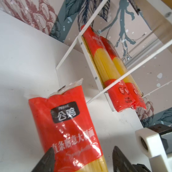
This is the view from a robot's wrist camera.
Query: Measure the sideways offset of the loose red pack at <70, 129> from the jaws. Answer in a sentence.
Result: Seen from the wrist camera, the loose red pack at <70, 129> is offset from the fingertips by 1.6 cm left.
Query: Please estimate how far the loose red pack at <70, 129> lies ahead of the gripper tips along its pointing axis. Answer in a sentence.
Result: Counting only the direction the gripper points, the loose red pack at <70, 129> is ahead of the jaw tips by 4.9 cm.
